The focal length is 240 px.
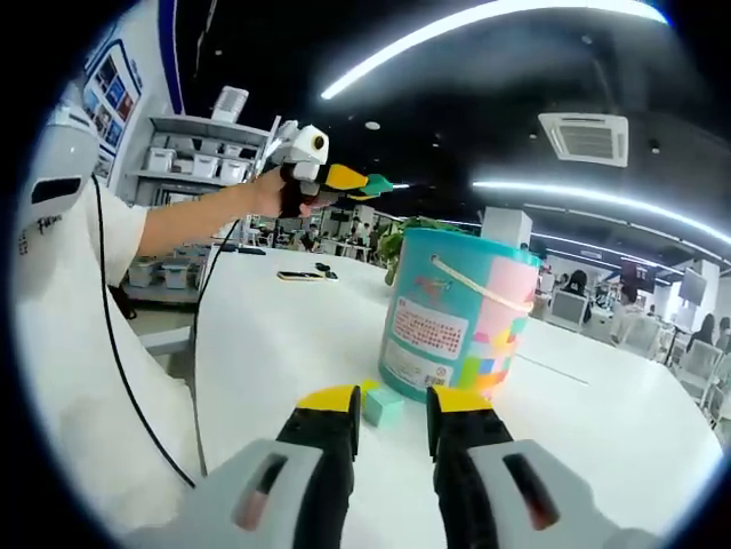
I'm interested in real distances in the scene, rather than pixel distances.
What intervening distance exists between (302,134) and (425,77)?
248.3cm

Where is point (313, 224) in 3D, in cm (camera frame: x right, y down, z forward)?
(-194.1, -150.8, 634.2)

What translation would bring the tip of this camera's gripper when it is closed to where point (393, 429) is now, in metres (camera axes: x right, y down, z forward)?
(-0.001, 0.097, 0.082)

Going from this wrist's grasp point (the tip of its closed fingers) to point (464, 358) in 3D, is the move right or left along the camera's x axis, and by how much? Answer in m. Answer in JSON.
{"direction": "right", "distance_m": 0.078}

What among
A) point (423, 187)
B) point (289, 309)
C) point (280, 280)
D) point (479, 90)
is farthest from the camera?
point (423, 187)

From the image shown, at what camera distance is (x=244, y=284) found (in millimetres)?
597

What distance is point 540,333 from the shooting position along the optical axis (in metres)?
0.710

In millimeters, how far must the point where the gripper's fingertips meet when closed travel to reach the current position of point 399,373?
168

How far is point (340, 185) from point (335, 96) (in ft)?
9.625

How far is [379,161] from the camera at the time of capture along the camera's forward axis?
454.3 cm

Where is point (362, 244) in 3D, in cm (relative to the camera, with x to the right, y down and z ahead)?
(-54.8, -92.0, 626.5)

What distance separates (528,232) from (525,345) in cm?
586.1

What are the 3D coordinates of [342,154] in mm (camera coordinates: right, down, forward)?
(-879, -2633, 4553)

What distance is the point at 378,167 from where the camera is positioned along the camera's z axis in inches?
190.30

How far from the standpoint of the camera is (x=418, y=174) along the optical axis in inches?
185.68

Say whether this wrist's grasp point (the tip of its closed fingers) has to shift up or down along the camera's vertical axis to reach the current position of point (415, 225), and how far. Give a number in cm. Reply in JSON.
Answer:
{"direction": "up", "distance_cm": 21.9}

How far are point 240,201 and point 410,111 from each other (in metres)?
3.117

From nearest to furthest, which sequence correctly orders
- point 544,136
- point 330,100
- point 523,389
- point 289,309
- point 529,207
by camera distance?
point 523,389
point 289,309
point 544,136
point 330,100
point 529,207

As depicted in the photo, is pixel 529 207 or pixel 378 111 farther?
pixel 529 207

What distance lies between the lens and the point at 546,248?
213.72 inches

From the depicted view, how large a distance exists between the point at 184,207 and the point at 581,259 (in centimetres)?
709.1

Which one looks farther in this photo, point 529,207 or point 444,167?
point 529,207

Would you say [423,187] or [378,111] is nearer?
[378,111]

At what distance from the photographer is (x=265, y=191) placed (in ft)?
1.030

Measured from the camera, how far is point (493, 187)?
3.966 meters

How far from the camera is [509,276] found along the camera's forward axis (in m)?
0.230

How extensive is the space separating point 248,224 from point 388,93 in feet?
7.229
